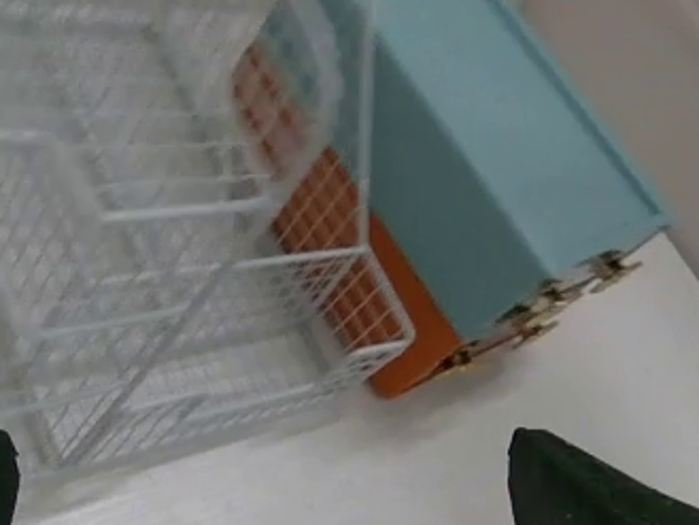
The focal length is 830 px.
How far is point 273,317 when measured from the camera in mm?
511

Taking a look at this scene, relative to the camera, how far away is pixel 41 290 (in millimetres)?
429

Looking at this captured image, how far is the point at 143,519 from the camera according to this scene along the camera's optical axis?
38.7cm

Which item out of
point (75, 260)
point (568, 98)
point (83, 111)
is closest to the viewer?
point (75, 260)

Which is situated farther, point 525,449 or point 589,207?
point 589,207

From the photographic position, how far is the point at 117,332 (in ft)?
1.452

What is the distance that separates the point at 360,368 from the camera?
0.474m

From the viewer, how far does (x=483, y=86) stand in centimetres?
50.8

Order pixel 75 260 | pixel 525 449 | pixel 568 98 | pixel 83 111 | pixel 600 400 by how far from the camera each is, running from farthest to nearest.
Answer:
pixel 600 400 > pixel 568 98 > pixel 83 111 > pixel 75 260 > pixel 525 449

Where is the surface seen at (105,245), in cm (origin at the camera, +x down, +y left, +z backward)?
(-0.9, 14.0, -47.1)

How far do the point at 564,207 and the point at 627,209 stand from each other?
0.210ft

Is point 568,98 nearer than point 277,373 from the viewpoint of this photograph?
No

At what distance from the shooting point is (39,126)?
49.9 centimetres

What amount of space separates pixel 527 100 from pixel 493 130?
60 millimetres

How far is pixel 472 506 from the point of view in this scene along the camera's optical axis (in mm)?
513

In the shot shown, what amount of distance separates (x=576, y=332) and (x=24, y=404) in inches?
17.88

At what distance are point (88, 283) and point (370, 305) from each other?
16.3 cm

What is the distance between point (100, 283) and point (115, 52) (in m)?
0.199

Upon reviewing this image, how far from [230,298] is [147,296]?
0.054m

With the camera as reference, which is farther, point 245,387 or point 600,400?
point 600,400

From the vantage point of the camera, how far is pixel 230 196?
552 mm

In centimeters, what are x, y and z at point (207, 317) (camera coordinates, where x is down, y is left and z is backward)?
(3.3, 8.4, -48.3)

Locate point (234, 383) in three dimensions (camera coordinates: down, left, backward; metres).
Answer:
(0.069, 0.066, -0.466)
